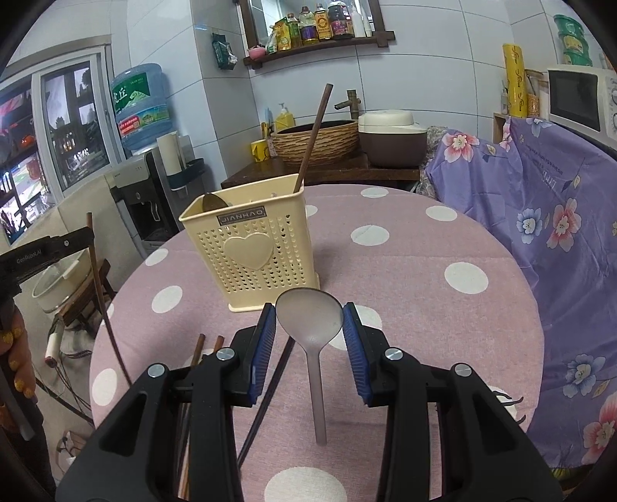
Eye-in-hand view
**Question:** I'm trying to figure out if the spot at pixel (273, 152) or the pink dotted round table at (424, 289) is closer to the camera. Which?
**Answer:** It looks like the pink dotted round table at (424, 289) is nearer.

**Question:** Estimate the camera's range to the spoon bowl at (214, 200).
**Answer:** Close to 11.1in.

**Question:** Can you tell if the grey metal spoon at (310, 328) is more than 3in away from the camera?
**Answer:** yes

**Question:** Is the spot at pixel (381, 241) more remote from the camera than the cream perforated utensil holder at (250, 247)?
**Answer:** yes

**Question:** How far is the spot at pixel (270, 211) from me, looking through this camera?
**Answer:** Its depth is about 9.0in.

